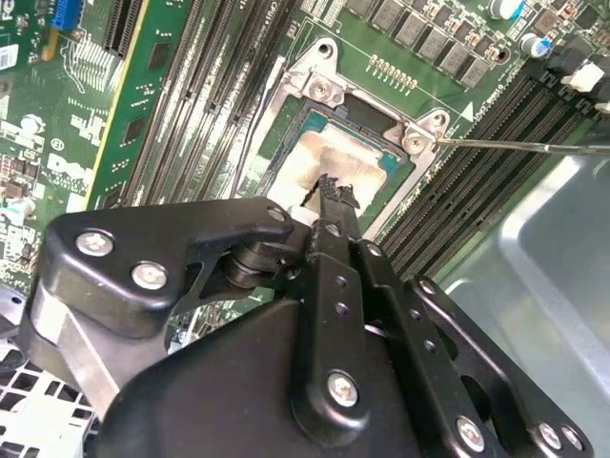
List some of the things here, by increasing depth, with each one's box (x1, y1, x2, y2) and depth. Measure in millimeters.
- cylindrical capacitor: [520, 33, 551, 58], 137 mm
- green motherboard: [0, 0, 610, 291], 153 mm
- cylindrical capacitor: [20, 114, 44, 135], 155 mm
- green circuit board: [0, 0, 610, 291], 157 mm
- gray metal panel: [441, 157, 610, 457], 161 mm
- cylindrical capacitor: [1, 198, 35, 226], 171 mm
- black memory slot: [381, 73, 584, 278], 179 mm

